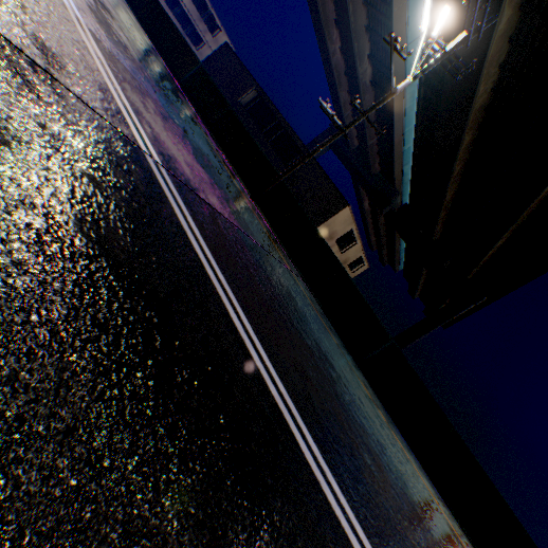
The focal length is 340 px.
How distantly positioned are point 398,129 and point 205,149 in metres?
32.0

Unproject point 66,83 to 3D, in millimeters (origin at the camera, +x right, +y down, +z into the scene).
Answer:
(-1983, -1824, 3467)

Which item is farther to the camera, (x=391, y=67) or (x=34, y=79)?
(x=391, y=67)

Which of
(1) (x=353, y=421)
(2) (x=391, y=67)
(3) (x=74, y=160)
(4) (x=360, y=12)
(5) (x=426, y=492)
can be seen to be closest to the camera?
(3) (x=74, y=160)

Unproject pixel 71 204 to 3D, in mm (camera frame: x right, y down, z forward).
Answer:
(-1252, -424, 2205)

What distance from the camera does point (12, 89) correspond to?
97.7 inches

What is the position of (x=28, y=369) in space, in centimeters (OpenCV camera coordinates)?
(-89, 35, 127)

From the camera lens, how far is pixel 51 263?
5.65 ft

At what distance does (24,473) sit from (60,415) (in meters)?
0.23

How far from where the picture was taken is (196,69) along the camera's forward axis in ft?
50.4

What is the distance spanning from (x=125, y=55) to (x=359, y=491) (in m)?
9.03

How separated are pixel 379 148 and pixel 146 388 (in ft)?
150

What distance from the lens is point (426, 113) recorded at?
30.2m

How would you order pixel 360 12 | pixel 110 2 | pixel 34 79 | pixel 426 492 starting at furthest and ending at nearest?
1. pixel 360 12
2. pixel 110 2
3. pixel 426 492
4. pixel 34 79

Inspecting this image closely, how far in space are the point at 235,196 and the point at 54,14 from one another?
5.12 m

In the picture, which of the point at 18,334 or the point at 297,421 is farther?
the point at 297,421

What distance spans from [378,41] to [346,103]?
1475cm

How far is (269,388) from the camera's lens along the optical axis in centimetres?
308

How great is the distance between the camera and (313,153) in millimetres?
12025

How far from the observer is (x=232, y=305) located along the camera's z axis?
3.63 metres

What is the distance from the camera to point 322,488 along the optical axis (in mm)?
2732

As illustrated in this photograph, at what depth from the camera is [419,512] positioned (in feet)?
17.3

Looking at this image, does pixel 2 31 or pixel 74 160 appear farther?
pixel 2 31
